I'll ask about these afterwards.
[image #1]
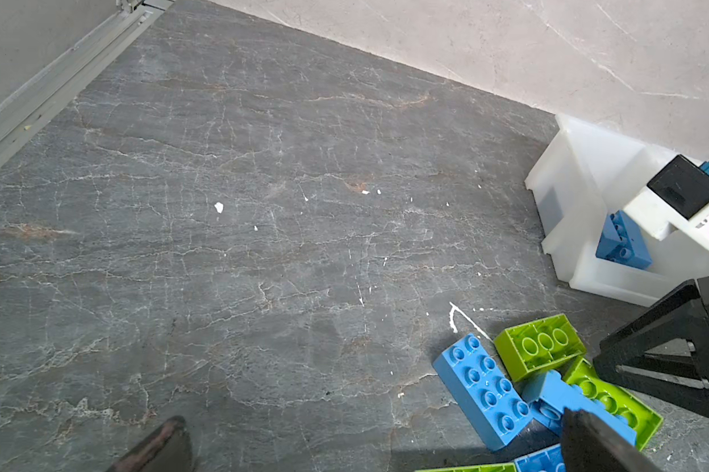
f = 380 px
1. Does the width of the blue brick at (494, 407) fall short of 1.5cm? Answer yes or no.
no
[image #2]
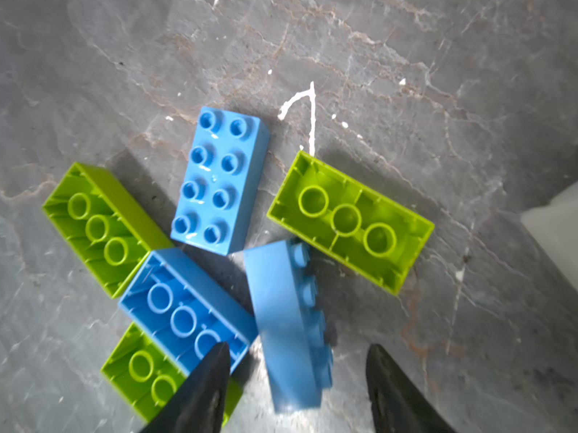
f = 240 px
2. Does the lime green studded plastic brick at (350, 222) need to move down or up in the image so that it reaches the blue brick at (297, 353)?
down
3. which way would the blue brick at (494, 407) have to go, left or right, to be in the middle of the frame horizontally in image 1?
left
